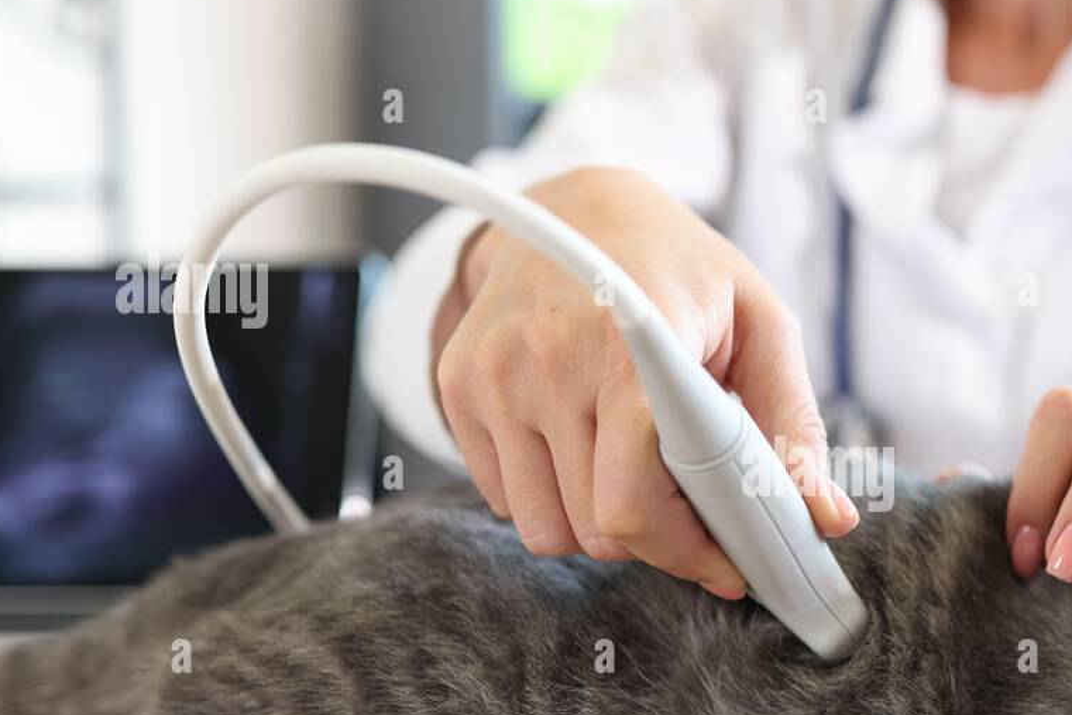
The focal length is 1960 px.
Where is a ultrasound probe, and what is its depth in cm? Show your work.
Location: (659, 358)
Endpoints: (219, 203), (868, 616)
Apparent span = sqrt((868 - 219)^2 + (616 - 203)^2) = 769 px
Actual span ≈ 21.9 cm
Depth = focal length * actual span / apparent span = 1960 * 21.9 / 769 = 55.8 cm
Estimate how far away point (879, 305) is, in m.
1.033
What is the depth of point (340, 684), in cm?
65.5
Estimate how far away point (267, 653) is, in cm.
66.1
